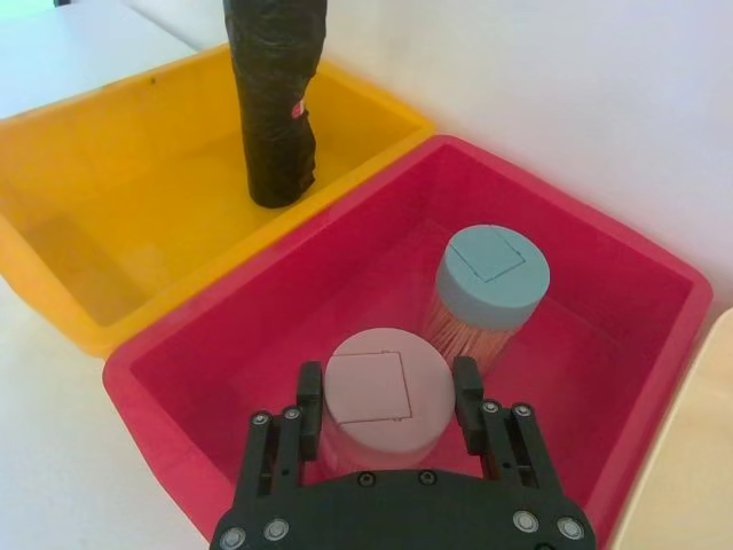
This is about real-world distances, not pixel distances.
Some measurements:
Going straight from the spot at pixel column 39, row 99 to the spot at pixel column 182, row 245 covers 0.236 m.
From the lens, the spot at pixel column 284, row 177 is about 0.308 m away.
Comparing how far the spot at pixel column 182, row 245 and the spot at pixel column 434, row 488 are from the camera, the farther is the spot at pixel column 182, row 245.
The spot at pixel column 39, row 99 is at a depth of 0.400 m.
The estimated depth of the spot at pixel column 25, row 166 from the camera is 0.287 m.
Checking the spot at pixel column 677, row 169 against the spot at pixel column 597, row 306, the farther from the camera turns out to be the spot at pixel column 597, row 306.
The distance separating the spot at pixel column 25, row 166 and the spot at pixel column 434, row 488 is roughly 0.320 m.
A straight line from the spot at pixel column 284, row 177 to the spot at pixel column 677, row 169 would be 0.240 m long.
